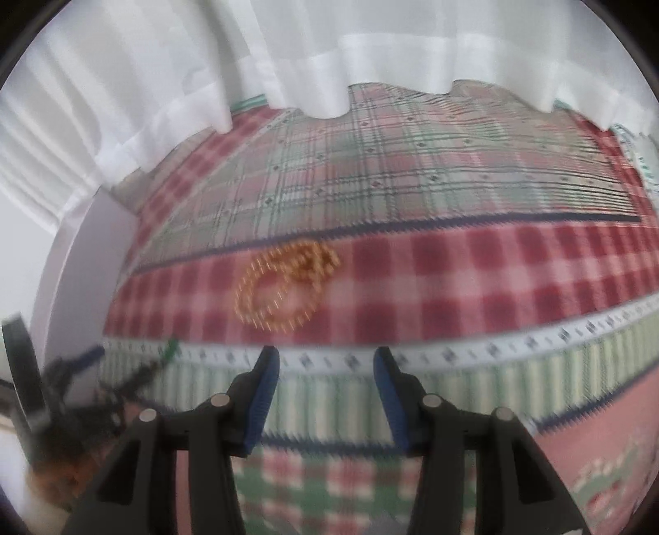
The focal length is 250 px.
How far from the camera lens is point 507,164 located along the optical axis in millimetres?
183

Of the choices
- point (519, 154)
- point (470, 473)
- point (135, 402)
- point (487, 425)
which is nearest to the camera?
point (487, 425)

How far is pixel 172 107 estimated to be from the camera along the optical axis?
309 mm

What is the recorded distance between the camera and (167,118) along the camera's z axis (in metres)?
0.327

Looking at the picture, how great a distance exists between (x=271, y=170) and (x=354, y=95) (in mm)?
173

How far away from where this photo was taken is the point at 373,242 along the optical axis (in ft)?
0.636

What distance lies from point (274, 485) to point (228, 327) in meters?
0.137

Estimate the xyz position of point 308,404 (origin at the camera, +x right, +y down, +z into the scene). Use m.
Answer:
(-0.012, 0.084, 0.162)

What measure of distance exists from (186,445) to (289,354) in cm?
12.0

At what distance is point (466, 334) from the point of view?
150 millimetres

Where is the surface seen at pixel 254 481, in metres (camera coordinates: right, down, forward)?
(-0.055, 0.155, 0.148)

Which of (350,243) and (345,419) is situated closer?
(345,419)

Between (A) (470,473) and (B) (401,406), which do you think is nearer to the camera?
(B) (401,406)

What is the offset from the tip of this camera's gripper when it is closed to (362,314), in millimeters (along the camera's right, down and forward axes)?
(25, -15, 47)

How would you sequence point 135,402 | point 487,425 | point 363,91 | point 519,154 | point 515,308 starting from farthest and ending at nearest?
point 363,91, point 135,402, point 519,154, point 515,308, point 487,425

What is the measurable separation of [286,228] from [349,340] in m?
0.114

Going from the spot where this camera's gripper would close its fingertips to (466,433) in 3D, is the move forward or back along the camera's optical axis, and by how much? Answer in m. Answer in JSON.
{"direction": "back", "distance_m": 0.068}

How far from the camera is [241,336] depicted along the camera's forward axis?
0.196 meters

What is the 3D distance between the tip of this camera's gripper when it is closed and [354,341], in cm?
4.6

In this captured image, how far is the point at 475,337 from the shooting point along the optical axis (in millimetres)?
147

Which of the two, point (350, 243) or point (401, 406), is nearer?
point (401, 406)

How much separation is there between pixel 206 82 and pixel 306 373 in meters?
0.393

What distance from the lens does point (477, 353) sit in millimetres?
143

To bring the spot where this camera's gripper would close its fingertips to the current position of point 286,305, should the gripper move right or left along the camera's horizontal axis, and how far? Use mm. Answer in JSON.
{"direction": "left", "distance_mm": 31}

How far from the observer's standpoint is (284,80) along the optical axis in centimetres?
25.8

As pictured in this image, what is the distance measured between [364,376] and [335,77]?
0.983 feet

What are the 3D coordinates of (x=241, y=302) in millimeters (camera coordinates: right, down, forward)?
(-72, 16, 207)
